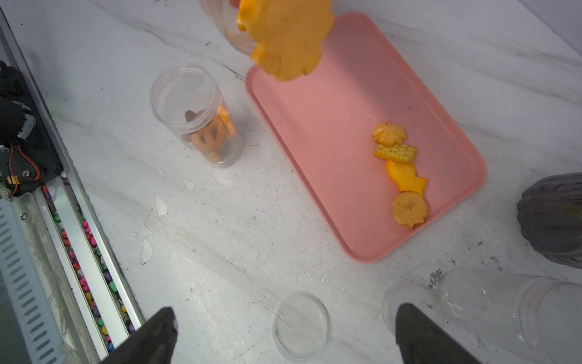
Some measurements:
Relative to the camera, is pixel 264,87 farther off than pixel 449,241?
yes
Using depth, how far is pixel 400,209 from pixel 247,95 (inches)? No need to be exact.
10
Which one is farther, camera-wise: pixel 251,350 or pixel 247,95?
pixel 247,95
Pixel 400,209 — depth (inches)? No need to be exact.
12
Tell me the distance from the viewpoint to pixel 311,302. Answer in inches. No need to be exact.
11
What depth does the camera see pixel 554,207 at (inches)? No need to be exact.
11
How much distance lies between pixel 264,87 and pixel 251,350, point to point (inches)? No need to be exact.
13
